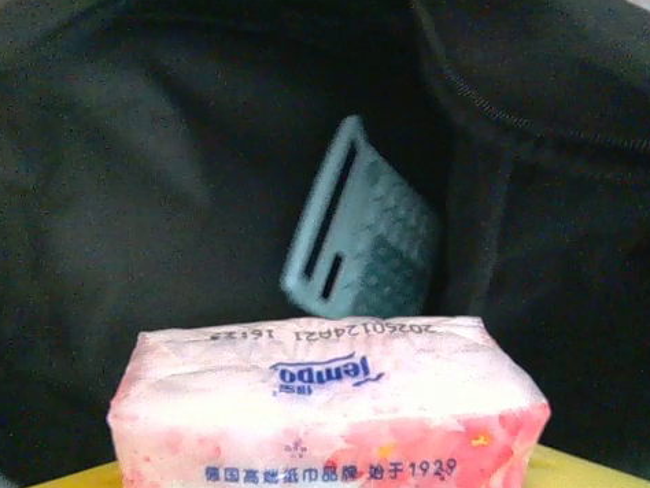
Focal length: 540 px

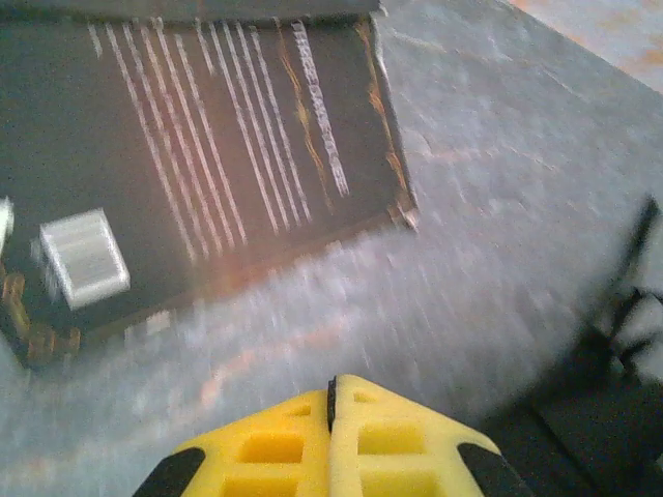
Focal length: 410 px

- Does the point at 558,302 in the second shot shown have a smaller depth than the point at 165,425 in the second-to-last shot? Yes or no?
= no
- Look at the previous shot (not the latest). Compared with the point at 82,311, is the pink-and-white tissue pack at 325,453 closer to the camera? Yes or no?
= yes
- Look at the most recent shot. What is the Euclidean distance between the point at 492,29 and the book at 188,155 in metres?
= 0.241
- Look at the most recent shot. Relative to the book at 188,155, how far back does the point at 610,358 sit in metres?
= 0.165
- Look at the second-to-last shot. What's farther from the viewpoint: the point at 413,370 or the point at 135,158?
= point at 135,158
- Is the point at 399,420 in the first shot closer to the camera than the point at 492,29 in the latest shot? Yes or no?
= yes
